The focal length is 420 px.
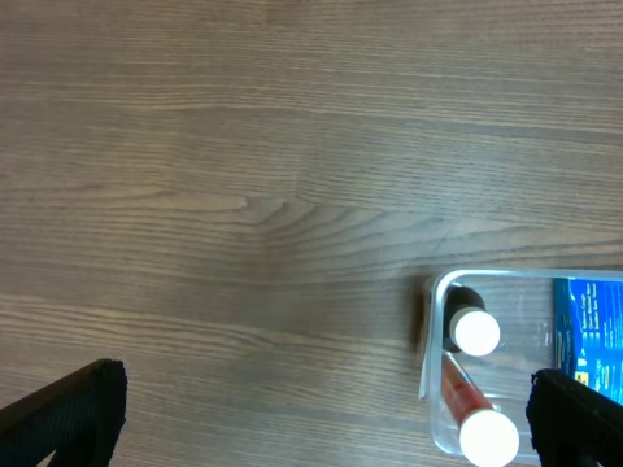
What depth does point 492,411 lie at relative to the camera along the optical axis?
0.246 metres

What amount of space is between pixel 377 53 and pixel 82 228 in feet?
1.099

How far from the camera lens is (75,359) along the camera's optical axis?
41.6cm

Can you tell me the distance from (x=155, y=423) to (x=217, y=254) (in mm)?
172

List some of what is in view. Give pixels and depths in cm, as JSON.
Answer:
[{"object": "blue packet", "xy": [617, 344], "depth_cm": 33.6}, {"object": "bottles", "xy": [475, 332], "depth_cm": 27.4}]

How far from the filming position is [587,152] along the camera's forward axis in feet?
1.252

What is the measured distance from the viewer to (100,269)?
0.418 metres

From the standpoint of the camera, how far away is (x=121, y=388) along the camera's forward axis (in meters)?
0.097

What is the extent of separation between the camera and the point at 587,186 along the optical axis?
1.248 ft

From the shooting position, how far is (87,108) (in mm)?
428

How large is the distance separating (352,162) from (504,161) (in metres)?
0.142

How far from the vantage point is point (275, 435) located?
1.294 feet

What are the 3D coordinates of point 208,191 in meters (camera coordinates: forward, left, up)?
(0.412, 0.099, 0.041)

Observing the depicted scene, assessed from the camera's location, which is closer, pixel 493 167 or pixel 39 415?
pixel 39 415

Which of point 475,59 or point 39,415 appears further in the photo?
point 475,59

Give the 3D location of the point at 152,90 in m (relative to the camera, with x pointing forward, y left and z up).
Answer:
(0.423, 0.157, 0.142)

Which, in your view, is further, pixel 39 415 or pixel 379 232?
pixel 379 232

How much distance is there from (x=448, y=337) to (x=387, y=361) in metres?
0.108
